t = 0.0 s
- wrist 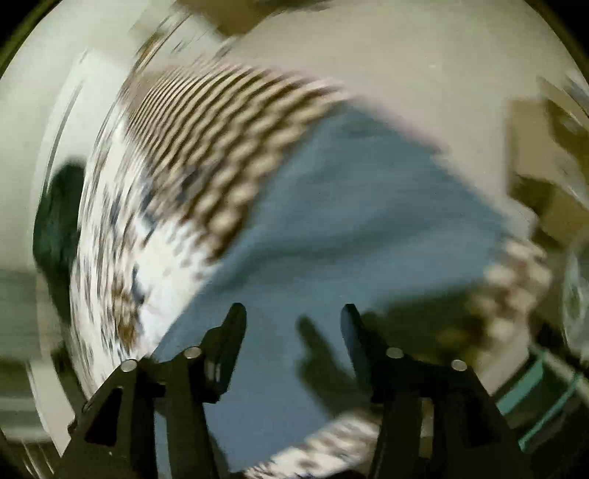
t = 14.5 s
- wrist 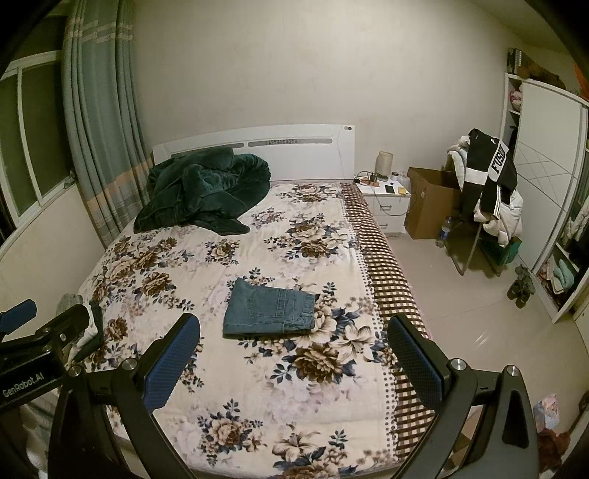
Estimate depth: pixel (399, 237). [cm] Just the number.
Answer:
225.9
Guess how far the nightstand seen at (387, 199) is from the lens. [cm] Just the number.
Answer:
194.8
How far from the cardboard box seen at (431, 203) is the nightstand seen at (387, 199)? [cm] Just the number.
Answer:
47.3
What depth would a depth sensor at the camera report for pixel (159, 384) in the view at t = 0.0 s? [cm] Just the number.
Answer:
6.3
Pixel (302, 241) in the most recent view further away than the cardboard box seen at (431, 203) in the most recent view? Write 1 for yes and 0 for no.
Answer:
0
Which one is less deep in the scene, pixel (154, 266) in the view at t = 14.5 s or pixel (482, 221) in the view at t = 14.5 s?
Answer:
pixel (154, 266) in the view at t = 14.5 s
